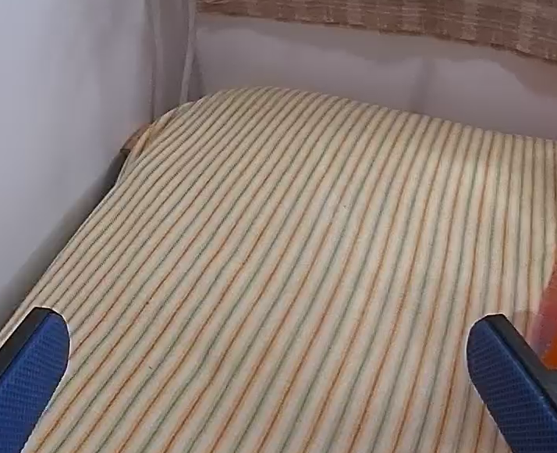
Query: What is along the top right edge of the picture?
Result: It is the lower edge of a brownish patterned fabric, which looks like a curtain.
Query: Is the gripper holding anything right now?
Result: No, there is nothing between its two fingers.
Query: Estimate, in the real 3D scene, the distance from the striped cloth near (263, 280) to the spot at pixel (94, 437).
Result: approximately 0.126 m
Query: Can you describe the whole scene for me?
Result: The camera looks down over what appears to be a bed or similar padded surface in the corner of a room, with pale walls around it. It is covered with a cream cloth that has thin orange and green stripes. Two blue gripper fingers with dark edges reach in from the bottom corners, and a brownish patterned fabric hangs along the top right.
Query: Where along the depth axis is the spot at pixel (94, 437), counting from the camera?
Result: approximately 0.198 m
